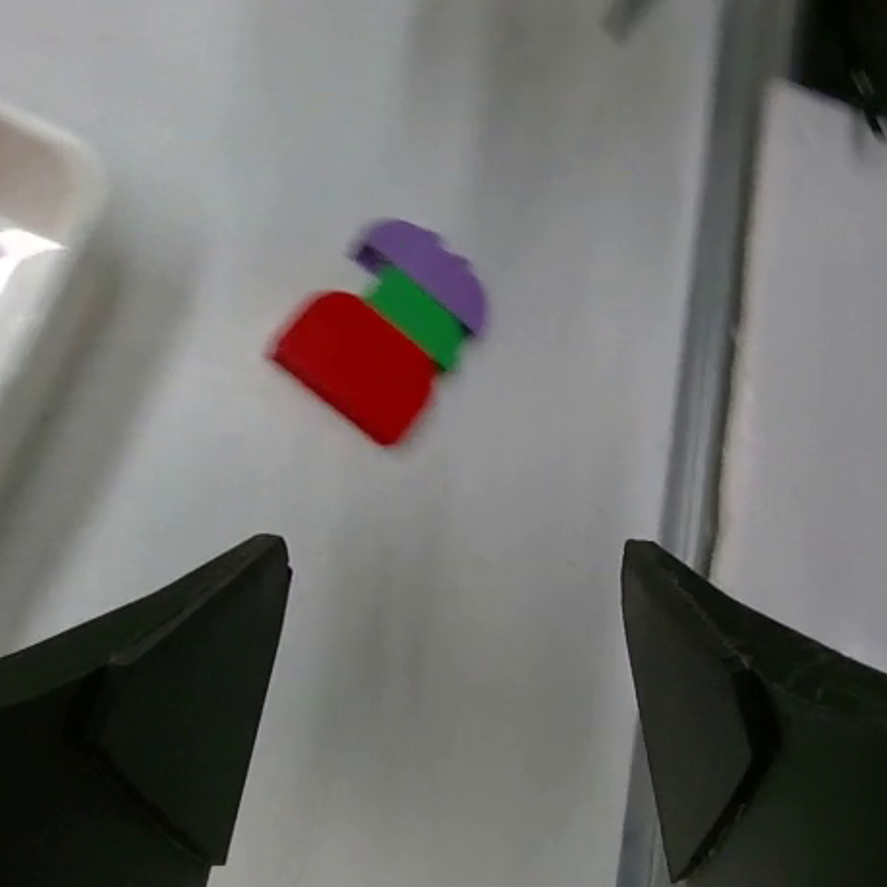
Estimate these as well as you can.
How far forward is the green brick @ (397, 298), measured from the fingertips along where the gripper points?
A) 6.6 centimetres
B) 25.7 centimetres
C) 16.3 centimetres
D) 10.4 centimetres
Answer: C
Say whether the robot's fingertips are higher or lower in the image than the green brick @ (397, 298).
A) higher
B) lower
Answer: B
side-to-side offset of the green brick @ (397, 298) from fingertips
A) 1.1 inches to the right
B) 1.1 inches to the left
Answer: B
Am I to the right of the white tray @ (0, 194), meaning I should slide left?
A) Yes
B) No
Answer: A
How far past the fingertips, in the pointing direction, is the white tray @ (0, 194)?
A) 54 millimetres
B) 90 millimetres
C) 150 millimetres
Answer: C
